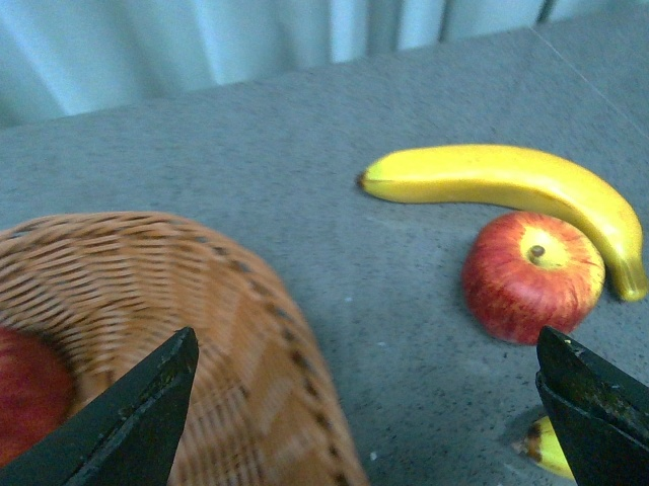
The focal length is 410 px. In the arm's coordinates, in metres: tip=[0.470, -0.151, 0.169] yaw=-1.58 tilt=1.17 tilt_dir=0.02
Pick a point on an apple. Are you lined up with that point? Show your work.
Apple: at (533, 274)
Where the gripper would land if lowered vertically: (352, 416)
Error right in the picture ≈ 0.091 m
Error up in the picture ≈ 0.066 m
Picture right, in the arm's axes = (cos(yaw), sin(yaw)) = (cos(-1.58), sin(-1.58)) = (-0.009, -1.000)
Picture up, in the arm's axes = (-sin(yaw), cos(yaw)) = (1.000, -0.009)
Move = error right × picture right + error up × picture up = 0.091 × (-0.009, -1.000) + 0.066 × (1.000, -0.009) = (0.065, -0.092) m
Goal = tip + move = (0.470, -0.151) + (0.065, -0.092) = (0.535, -0.243) m
Distance to move = √(0.065² + (-0.092)²) = 0.113 m
Lined up (within 0.02 m)? 0.113 ≥ 0.02, so no
